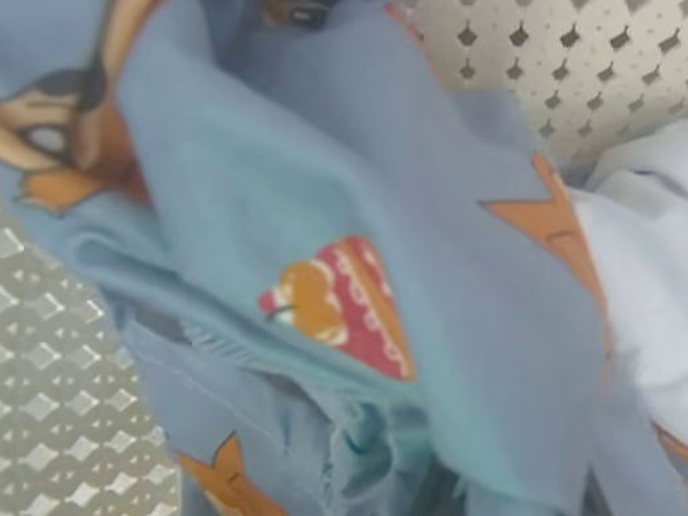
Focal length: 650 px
(1) Distance of point (671, 11) from the lens?
Solution: 0.138 meters
(2) How far back from the lens is point (9, 494)?
Solution: 0.189 meters
(3) Tell me the distance between point (671, 11) and point (9, 494).
Solution: 0.205 meters
(4) What's the depth of point (667, 183) in this frame?
Solution: 0.150 meters
(5) Camera distance of point (17, 378)?
Solution: 0.194 meters
(6) What distance separates point (8, 306) from the camera?
Solution: 0.189 meters
(7) 0.3 meters — is point (621, 165) closer than that to the camera? (Y/N)
Solution: Y
(8) Could you estimate how far point (104, 504) is from the camera?
Solution: 0.217 meters
